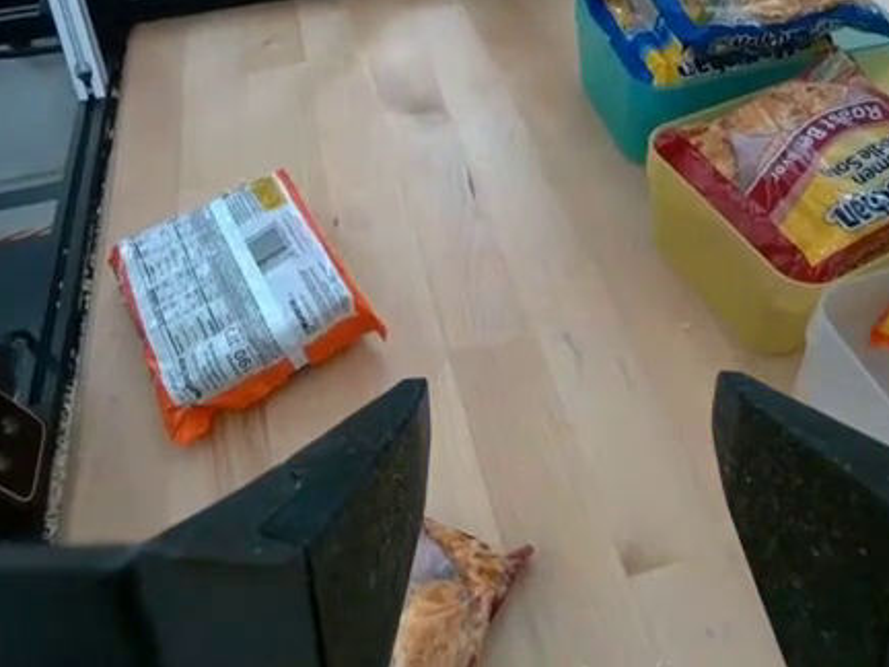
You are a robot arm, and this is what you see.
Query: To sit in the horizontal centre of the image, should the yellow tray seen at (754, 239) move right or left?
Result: left
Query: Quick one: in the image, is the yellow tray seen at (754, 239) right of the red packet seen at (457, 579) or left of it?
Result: right
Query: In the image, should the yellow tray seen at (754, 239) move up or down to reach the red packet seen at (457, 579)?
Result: down
